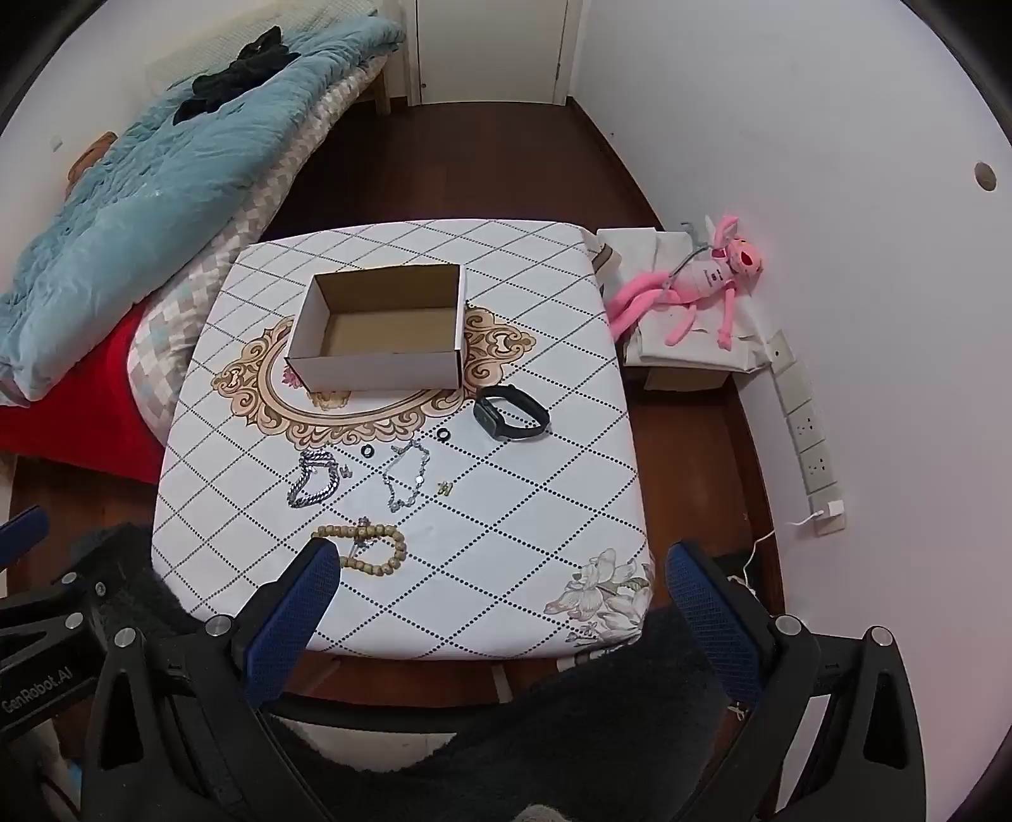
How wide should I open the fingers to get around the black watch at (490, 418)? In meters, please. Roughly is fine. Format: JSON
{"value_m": 0.07}

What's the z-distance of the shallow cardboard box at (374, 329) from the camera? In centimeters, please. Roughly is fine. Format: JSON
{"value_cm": 43}

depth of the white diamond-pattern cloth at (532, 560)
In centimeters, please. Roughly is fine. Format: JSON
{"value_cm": 35}

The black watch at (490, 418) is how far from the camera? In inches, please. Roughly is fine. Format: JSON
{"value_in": 14}

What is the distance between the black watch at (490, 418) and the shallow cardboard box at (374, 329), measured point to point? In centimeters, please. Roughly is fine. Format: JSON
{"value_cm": 19}

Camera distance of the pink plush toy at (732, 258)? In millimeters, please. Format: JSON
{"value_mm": 682}

